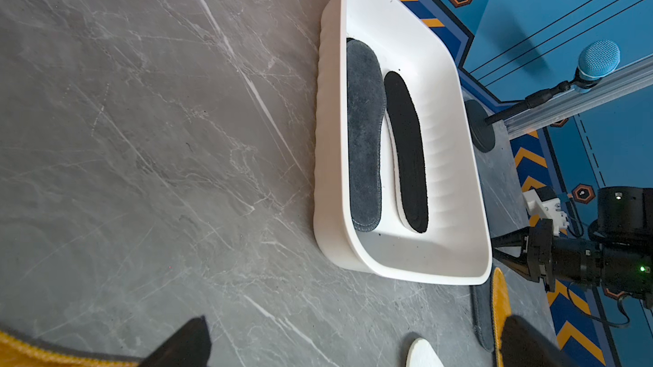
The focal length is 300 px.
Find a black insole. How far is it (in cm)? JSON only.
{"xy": [399, 101], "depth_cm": 45.6}
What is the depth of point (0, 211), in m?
0.167
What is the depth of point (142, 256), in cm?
20.3
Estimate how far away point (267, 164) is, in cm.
28.8
